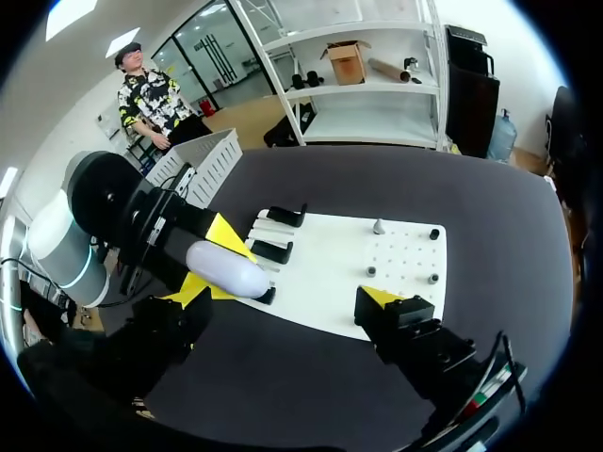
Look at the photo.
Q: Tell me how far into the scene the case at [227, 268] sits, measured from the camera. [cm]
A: 11.2cm
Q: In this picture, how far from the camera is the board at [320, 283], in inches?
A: 9.4in
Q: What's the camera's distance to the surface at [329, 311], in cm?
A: 21.5cm
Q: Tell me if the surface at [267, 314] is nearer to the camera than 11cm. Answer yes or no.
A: no
